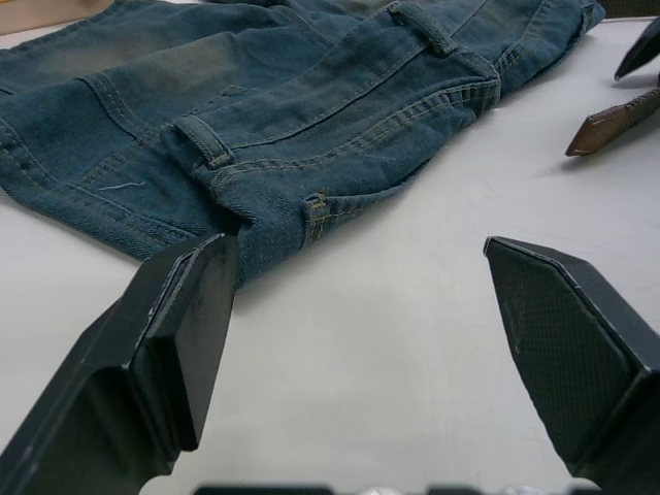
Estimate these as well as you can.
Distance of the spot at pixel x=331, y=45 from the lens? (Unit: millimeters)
319 millimeters
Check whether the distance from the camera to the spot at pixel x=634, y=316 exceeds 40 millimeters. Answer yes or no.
yes
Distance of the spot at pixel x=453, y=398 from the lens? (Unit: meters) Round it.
0.13 meters
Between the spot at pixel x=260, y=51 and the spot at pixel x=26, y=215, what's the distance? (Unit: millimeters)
204 millimeters
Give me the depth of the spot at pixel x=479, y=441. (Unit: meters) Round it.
0.12 meters
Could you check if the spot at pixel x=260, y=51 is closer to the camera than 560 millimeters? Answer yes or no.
yes
